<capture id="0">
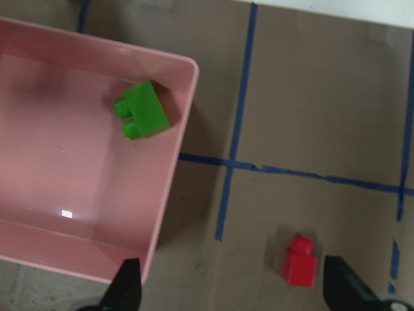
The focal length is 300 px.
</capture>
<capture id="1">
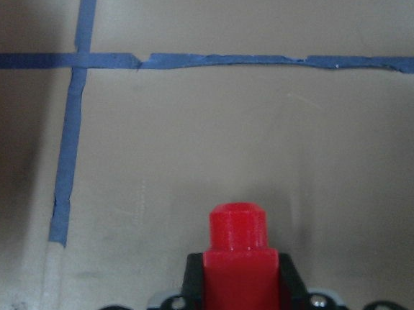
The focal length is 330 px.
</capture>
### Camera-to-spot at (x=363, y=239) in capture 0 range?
39.9 centimeters

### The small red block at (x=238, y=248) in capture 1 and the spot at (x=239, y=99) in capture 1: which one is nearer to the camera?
the small red block at (x=238, y=248) in capture 1

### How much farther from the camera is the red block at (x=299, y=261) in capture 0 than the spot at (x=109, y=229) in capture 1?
19.4 centimeters

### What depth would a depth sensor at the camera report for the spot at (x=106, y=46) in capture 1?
20.2 centimeters

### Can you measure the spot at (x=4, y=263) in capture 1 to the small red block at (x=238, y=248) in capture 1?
13.2 centimeters

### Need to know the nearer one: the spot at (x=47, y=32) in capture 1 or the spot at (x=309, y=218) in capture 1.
the spot at (x=309, y=218) in capture 1

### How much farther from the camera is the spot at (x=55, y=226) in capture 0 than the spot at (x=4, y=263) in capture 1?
20.6 centimeters

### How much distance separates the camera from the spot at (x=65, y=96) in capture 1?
19.8 centimeters

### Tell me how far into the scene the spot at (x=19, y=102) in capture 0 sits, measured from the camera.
40.0 centimeters

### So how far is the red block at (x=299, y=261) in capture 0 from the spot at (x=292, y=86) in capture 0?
23.0 centimeters

